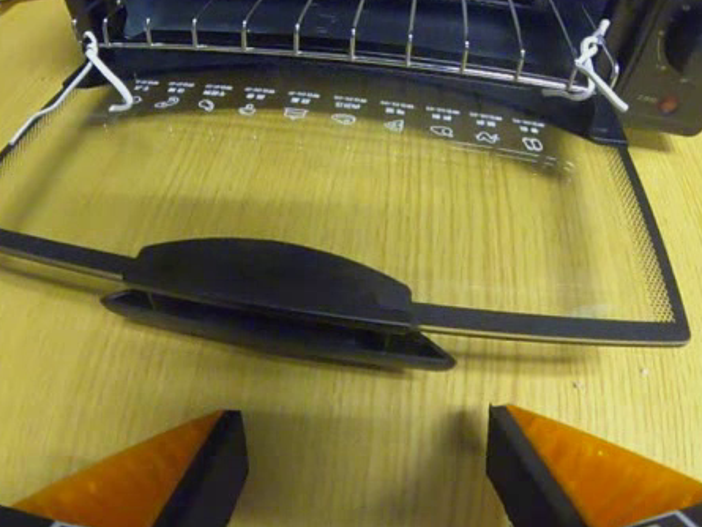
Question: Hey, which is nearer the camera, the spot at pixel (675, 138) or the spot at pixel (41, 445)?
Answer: the spot at pixel (41, 445)

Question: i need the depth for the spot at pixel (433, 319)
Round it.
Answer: approximately 0.15 m

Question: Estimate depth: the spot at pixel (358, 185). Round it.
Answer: approximately 0.22 m

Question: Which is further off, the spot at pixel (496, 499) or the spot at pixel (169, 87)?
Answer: the spot at pixel (169, 87)

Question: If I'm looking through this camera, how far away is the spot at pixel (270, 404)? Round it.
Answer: approximately 0.17 m

